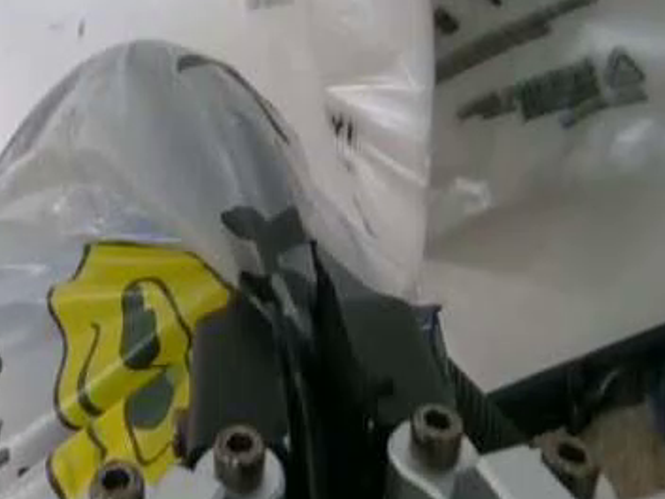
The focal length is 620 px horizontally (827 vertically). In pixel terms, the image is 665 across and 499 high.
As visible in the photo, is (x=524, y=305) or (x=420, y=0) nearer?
(x=420, y=0)

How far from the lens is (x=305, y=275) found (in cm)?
12.2

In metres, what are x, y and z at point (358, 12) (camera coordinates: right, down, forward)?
(0.012, -0.100, 0.362)

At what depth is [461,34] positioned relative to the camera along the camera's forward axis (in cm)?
42.4

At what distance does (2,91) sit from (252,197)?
1.450ft

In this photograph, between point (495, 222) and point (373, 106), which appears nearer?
point (373, 106)

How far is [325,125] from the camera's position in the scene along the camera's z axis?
0.467 meters

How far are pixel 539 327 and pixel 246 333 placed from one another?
0.471 m

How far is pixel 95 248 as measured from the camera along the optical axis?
150 mm

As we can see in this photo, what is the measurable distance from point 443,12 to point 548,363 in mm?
259

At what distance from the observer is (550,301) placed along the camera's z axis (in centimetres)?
52.7

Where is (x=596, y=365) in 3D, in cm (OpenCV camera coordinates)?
(21.0, 7.2, 54.6)

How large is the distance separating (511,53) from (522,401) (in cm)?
25.1

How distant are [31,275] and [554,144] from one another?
1.208ft

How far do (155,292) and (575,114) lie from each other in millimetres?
355

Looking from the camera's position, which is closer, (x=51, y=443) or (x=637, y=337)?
(x=51, y=443)

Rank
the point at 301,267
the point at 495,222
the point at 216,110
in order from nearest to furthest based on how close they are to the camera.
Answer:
the point at 301,267 → the point at 216,110 → the point at 495,222

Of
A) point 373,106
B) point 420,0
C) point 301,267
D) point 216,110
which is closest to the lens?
point 301,267

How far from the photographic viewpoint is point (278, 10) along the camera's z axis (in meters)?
0.427

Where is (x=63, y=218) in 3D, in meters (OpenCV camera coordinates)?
(-0.072, -0.006, 0.157)

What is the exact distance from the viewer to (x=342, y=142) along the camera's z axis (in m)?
0.433

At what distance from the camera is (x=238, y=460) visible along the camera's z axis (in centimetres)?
8.1

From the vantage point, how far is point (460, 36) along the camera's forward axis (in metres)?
0.425
